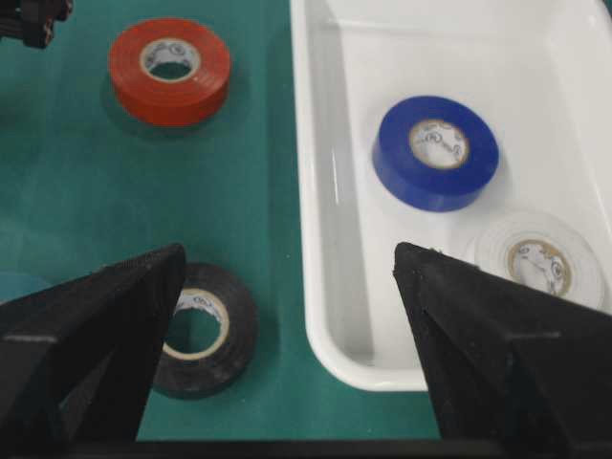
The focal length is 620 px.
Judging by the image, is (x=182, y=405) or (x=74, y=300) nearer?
(x=74, y=300)

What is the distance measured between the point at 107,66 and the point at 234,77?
0.08 meters

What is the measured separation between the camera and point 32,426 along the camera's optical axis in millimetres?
84

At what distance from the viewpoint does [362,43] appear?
1.387 feet

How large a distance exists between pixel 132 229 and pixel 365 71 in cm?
18.7

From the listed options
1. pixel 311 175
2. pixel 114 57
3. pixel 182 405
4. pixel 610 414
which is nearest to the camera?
pixel 610 414

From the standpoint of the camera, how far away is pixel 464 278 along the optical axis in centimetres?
11.9

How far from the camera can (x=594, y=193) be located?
39.0cm

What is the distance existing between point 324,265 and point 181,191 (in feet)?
0.33

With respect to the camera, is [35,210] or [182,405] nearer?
[182,405]

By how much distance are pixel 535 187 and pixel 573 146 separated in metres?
0.05

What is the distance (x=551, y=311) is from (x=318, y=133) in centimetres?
25.7

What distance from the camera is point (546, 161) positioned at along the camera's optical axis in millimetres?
397

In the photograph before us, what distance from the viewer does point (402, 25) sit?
0.43 meters

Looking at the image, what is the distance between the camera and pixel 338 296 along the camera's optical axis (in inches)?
13.00

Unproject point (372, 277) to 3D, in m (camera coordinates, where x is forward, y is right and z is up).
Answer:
(0.339, 0.038, -0.021)

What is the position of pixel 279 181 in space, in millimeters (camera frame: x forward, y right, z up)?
(362, -14, 34)

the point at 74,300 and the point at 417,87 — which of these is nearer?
the point at 74,300

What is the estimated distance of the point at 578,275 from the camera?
337 millimetres

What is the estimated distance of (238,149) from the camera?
14.52 inches

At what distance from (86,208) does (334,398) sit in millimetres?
166

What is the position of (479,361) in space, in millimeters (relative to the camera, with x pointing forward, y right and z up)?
(101, 29, -20)

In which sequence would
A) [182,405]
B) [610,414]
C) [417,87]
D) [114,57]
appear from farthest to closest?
[417,87]
[114,57]
[182,405]
[610,414]
